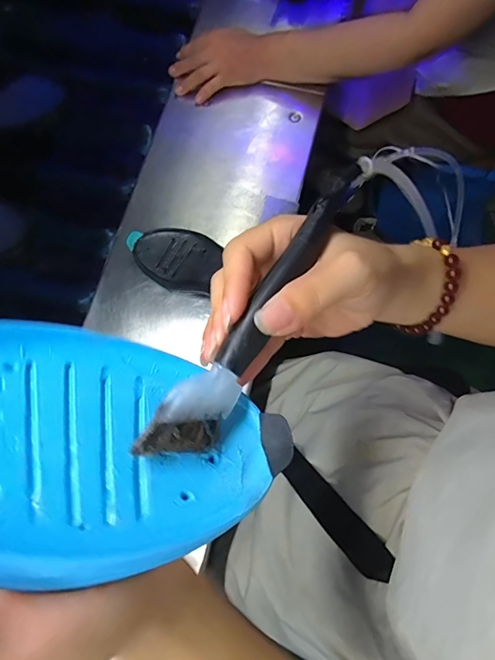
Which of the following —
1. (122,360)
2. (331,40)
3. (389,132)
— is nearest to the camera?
(122,360)

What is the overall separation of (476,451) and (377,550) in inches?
5.90

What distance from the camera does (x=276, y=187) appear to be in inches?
23.70

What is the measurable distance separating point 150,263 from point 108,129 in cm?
31.7

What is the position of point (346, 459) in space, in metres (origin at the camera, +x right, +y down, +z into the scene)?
(0.100, 0.130, 0.419)

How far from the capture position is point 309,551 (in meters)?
0.435

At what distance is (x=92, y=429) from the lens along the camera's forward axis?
0.180 meters

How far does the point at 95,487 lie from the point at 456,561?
186 mm

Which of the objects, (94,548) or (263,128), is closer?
(94,548)

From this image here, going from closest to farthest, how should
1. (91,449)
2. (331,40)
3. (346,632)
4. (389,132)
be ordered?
(91,449) < (346,632) < (331,40) < (389,132)

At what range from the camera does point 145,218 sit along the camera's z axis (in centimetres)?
60.0

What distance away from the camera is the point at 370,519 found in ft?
1.207

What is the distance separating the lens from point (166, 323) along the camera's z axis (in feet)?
1.807

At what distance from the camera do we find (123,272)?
57.2 centimetres

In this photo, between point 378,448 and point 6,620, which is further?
point 378,448

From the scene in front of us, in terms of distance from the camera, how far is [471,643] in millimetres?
191

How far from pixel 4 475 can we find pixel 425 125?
0.891 meters

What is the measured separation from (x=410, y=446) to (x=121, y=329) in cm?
37.8

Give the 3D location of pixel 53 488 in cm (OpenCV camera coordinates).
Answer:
(-7.5, 6.1, 16.0)

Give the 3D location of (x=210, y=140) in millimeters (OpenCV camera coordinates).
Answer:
(-56, -288, 632)

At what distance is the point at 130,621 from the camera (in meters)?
0.165

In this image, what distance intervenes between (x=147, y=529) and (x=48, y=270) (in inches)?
22.80

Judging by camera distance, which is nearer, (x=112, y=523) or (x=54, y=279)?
(x=112, y=523)
